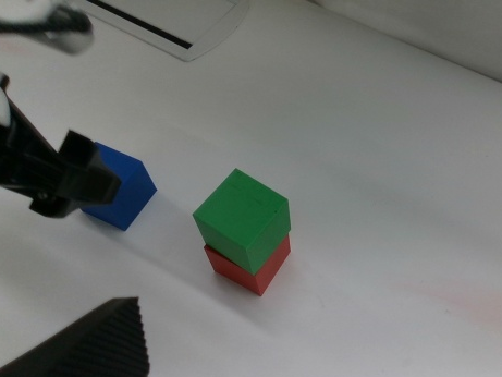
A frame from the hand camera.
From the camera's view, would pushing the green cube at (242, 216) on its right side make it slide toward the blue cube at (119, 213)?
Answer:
Yes.
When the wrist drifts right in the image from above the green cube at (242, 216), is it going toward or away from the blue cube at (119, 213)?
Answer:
Away from.
